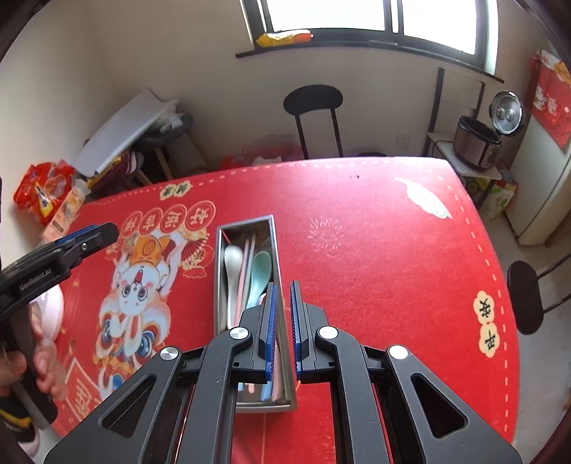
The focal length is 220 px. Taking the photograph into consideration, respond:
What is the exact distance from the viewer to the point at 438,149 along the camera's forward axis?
38.57 inches

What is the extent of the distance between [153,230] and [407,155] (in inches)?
56.32

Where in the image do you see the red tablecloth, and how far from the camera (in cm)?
(376, 250), 33.9 cm

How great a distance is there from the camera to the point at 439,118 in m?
0.958

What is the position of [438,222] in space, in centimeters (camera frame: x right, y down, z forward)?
(28.7, -2.0, 34.7)

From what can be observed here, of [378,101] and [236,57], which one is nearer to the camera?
[236,57]

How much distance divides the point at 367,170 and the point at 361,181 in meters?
0.042

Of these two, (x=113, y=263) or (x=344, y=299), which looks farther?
(x=113, y=263)

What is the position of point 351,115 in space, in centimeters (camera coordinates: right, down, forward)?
(35.7, -62.5, 104.7)

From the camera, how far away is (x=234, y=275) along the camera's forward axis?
33.1 centimetres

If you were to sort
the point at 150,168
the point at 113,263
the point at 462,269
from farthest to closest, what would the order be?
the point at 150,168 > the point at 113,263 > the point at 462,269

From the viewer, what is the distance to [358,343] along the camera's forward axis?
0.071 m

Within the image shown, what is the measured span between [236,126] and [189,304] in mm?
1058

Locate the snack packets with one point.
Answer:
(44,193)

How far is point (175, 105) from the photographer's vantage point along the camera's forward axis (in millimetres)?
917

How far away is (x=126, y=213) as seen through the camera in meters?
0.509

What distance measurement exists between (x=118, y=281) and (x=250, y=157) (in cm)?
94.7

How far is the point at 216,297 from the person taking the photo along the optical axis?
0.287 m

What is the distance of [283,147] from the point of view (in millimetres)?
1179
